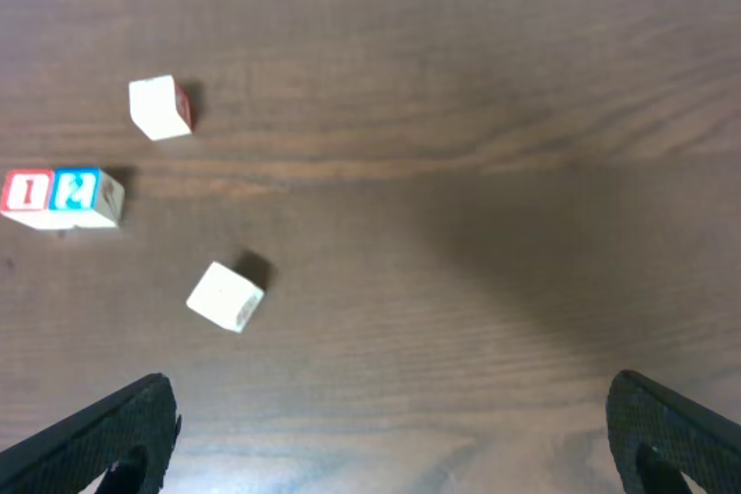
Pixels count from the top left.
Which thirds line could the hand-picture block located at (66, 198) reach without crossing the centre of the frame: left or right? Left.
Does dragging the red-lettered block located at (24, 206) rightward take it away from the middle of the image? No.
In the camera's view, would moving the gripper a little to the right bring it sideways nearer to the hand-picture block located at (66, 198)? No.
